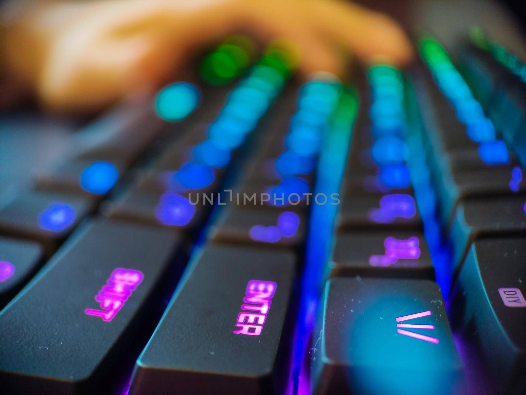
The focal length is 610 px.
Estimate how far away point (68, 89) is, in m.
0.162
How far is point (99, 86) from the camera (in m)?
0.164
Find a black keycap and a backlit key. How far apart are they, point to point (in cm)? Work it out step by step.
Black keycap: at (159, 209), depth ≈ 11.2 cm
Backlit key: at (381, 256), depth ≈ 10.0 cm
Gap in the image plane ≈ 3.9 cm
Depth gap = 11.2 − 10.0 = 1.2 cm
Distance = √(gap in the image plane² + depth gap²) = √(3.9² + 1.2²) = 4.1 cm
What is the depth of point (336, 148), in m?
0.145
